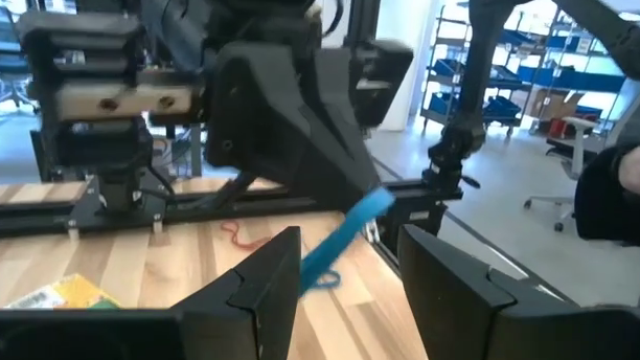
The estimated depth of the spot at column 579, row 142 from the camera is 2421 millimeters.
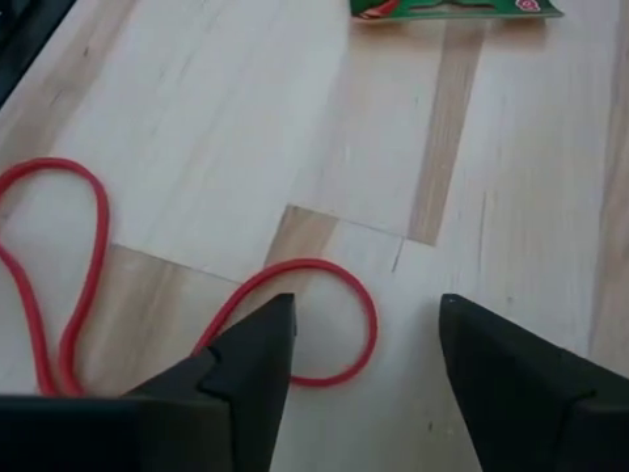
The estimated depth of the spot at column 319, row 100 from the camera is 131 millimeters.
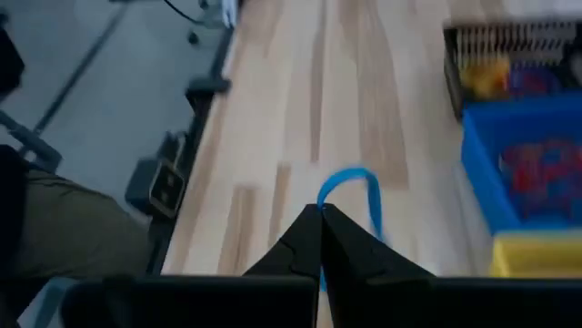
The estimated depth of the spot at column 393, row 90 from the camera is 357 millimeters.
